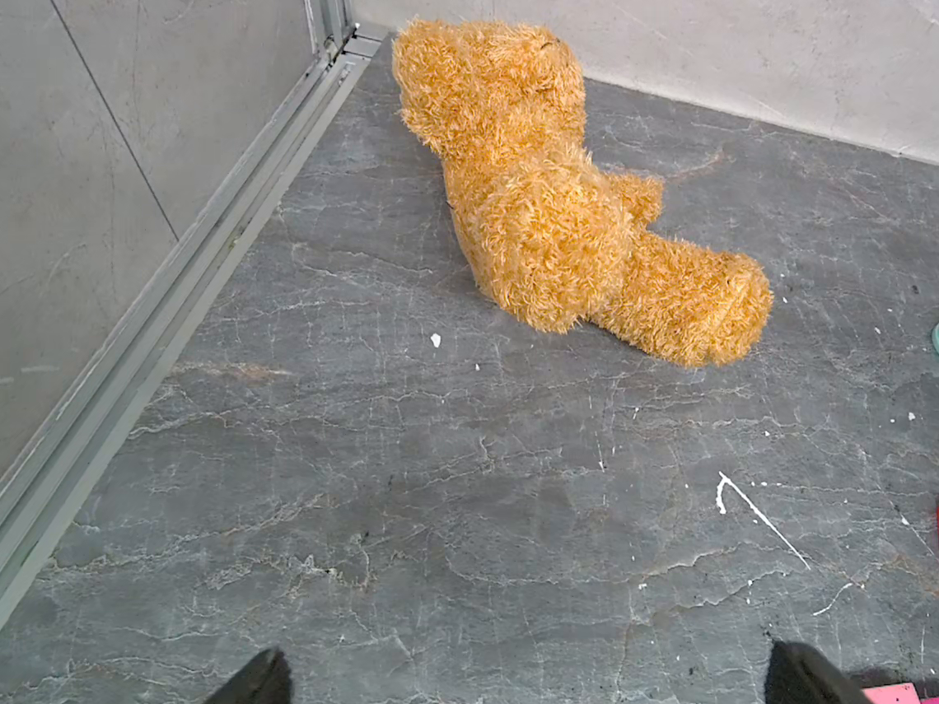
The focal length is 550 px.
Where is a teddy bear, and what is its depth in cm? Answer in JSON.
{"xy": [567, 256], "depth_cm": 22.6}
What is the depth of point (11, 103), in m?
0.291
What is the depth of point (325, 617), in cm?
27.5
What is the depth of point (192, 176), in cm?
43.6
